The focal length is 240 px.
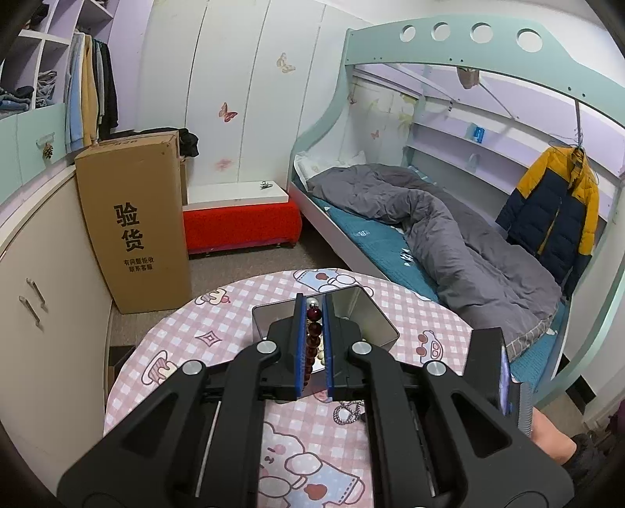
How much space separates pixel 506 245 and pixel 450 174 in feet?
3.26

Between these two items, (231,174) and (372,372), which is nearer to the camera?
(372,372)

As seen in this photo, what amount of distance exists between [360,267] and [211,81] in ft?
4.59

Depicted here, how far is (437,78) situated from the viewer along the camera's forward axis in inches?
63.72

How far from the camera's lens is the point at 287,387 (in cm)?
6.6

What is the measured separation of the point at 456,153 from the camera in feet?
5.40

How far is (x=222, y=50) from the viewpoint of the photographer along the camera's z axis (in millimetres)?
1056

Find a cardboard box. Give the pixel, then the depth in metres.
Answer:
(133, 222), 0.771 metres

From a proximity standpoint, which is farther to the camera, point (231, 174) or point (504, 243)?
point (231, 174)

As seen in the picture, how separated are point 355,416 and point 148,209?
95.9 centimetres

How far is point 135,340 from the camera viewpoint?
0.85m

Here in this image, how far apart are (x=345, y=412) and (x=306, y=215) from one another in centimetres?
140.4

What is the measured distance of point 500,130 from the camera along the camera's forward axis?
1.27 metres

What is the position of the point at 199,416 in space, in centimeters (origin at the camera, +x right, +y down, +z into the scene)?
(-3.3, 5.1, 5.0)

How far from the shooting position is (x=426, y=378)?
0.06m

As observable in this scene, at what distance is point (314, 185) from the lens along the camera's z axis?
4.883 ft

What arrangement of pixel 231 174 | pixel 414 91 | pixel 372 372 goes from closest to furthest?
pixel 372 372 → pixel 231 174 → pixel 414 91

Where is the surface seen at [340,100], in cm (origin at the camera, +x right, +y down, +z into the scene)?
(19.6, -104.7, 157.5)
